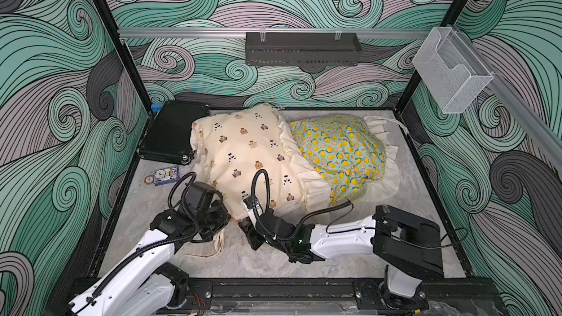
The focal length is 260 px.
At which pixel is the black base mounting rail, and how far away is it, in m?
(231, 294), 0.762 m
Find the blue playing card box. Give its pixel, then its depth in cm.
(167, 175), 98.9 cm
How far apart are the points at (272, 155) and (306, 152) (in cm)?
13.9
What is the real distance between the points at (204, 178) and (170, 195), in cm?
26.4
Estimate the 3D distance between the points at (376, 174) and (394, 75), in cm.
48.3
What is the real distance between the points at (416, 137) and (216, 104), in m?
0.919
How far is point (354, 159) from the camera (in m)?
0.941
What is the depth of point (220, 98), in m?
1.237
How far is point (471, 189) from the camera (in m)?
0.861
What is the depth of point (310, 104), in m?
1.261
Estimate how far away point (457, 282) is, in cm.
77.6
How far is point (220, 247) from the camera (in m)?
0.809
